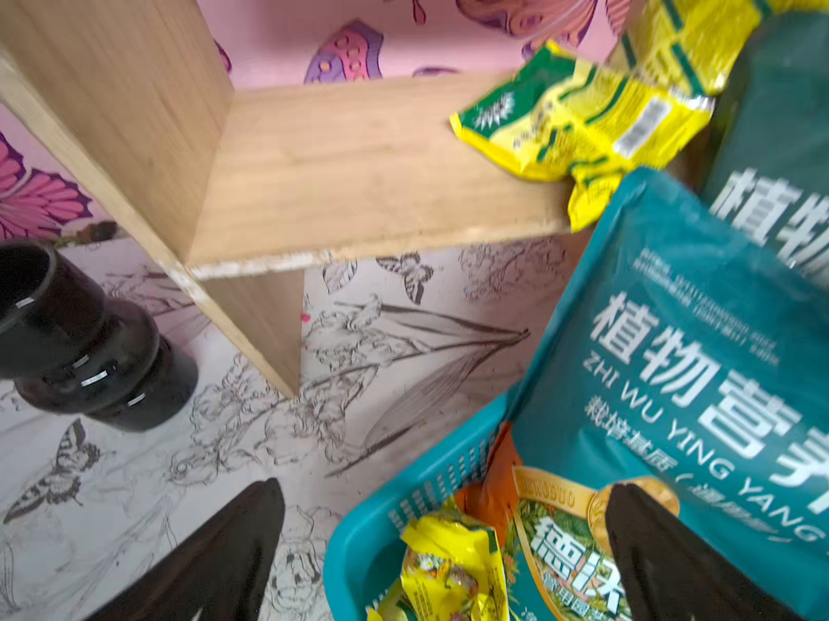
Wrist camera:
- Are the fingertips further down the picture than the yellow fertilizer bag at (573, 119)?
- yes
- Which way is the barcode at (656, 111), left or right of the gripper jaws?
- right
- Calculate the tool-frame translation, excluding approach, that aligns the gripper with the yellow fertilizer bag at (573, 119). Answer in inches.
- right: 3.4 in, up: 3.4 in
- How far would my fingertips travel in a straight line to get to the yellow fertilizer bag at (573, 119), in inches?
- ~9.3 in
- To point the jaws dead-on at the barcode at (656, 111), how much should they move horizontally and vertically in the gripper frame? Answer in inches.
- right: 5.2 in, up: 3.6 in
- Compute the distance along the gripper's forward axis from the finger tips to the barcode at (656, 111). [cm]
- ~18.4 cm
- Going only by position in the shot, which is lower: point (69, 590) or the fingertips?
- point (69, 590)
